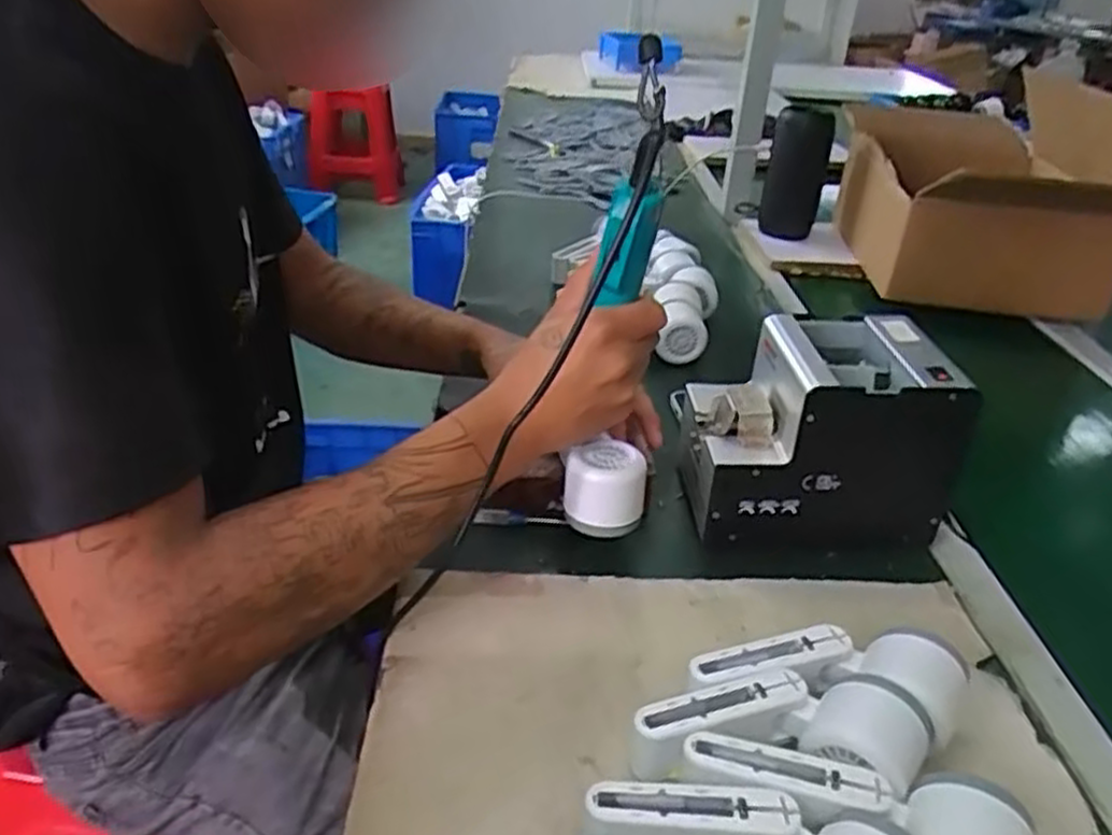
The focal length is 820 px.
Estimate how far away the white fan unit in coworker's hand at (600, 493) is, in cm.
60.4
